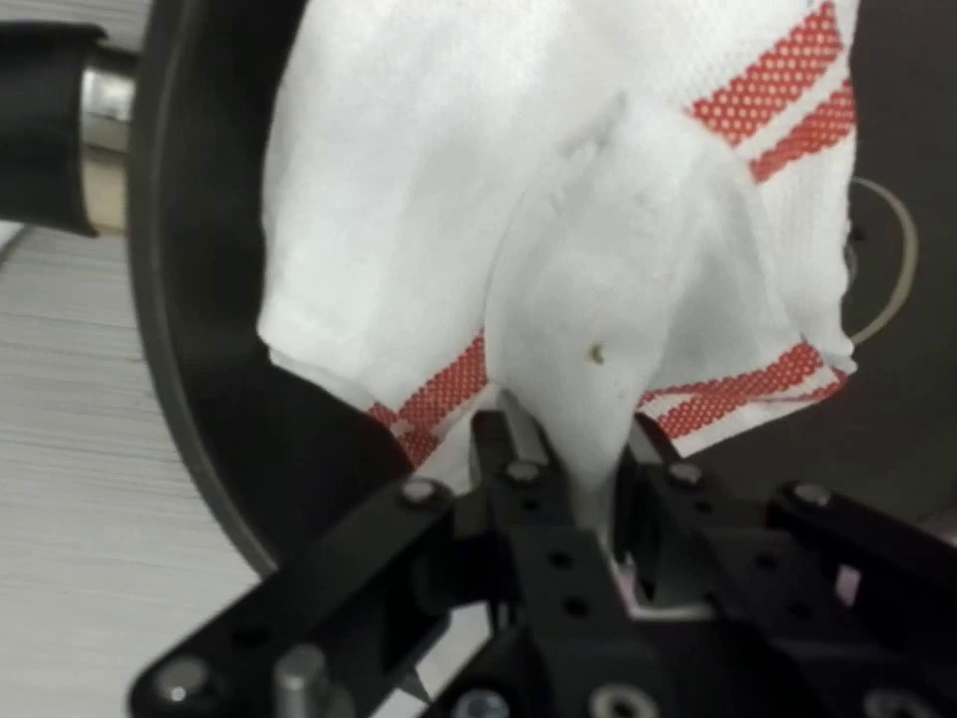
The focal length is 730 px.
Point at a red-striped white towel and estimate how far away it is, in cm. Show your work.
Position in the image: (557, 178)
Opposite edges: (268, 244), (842, 244)
Span in the image = 842 - 268 = 574 px
Physical span ≈ 12.2 cm
Depth = focal length × physical span / span in the image = 730 × 12.2 / 574 = 15.5 cm
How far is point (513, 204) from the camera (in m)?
0.153
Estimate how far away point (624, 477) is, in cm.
14.7
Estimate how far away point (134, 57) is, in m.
0.144
